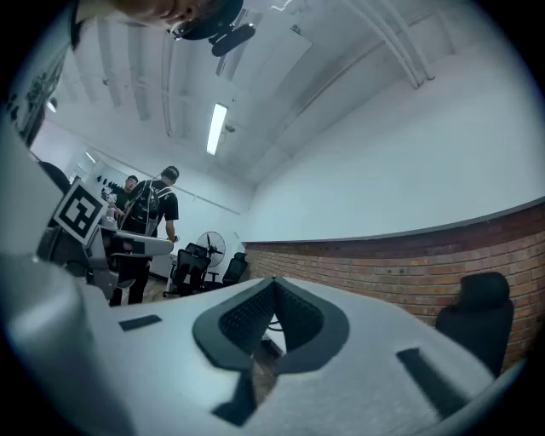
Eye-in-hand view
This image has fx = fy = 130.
foreground pick, the spot at x=215, y=170 vs the spot at x=193, y=215 = the spot at x=193, y=215
the spot at x=198, y=211 distance from viewpoint = 2.86 metres
the spot at x=340, y=214 or the spot at x=296, y=110 farther away = the spot at x=296, y=110
depth of the spot at x=214, y=254 = 2.61 metres
the spot at x=246, y=265 range from camera = 2.31 metres
